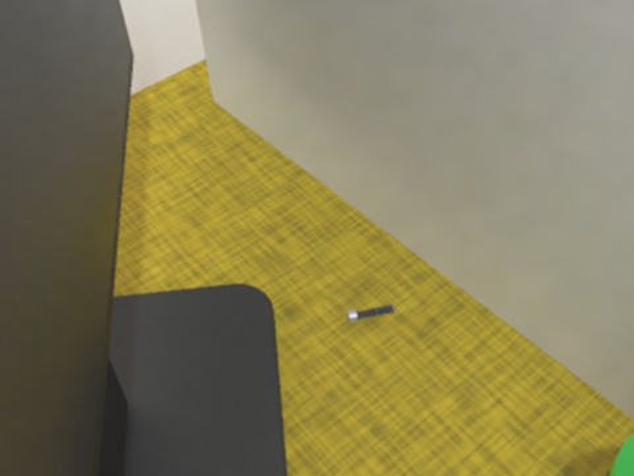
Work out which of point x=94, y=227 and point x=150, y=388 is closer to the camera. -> Point x=94, y=227.
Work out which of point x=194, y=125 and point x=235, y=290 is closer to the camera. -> Point x=235, y=290.
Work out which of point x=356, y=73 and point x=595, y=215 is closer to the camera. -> Point x=595, y=215.
